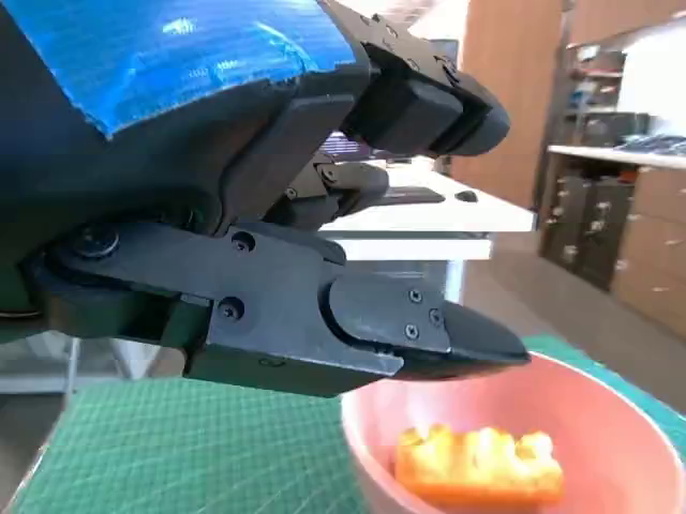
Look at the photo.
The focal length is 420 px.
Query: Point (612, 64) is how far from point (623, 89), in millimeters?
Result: 149
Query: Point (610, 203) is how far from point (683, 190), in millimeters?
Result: 394
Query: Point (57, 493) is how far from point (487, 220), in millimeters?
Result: 970
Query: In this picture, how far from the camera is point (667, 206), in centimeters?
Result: 177.6
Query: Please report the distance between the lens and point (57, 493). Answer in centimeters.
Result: 30.0
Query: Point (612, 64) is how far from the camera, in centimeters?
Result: 231.0
